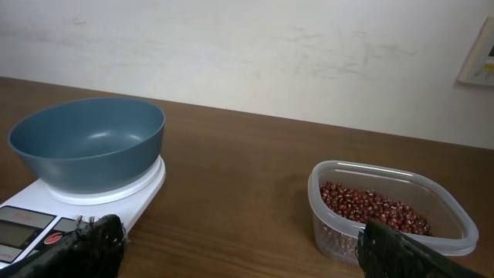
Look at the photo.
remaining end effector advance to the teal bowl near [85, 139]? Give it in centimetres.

Approx. 26.1 centimetres.

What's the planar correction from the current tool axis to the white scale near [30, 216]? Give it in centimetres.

Left 24.0 centimetres, then down 12.3 centimetres.

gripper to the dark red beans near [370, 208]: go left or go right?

Right.

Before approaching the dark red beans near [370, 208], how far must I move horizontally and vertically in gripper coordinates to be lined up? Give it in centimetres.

Right 14.8 centimetres, then down 12.8 centimetres.

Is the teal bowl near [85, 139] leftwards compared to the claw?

Yes.

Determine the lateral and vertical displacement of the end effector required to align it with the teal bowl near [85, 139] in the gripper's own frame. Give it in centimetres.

Left 23.8 centimetres, then down 8.3 centimetres.

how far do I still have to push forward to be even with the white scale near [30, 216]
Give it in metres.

Approx. 0.142 metres.

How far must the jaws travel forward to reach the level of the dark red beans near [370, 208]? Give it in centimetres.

Approx. 16.4 centimetres.

